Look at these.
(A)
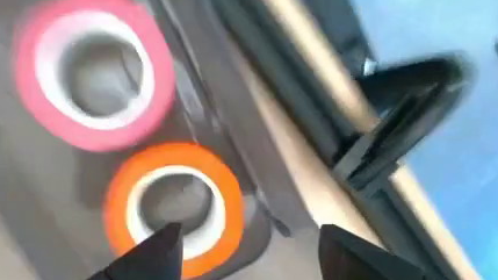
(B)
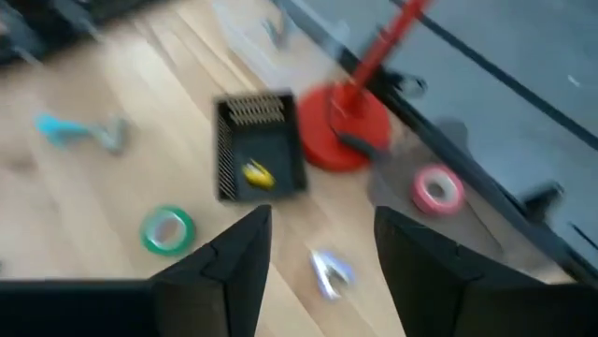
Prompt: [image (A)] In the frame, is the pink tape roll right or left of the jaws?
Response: Left.

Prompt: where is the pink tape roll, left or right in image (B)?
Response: Right.

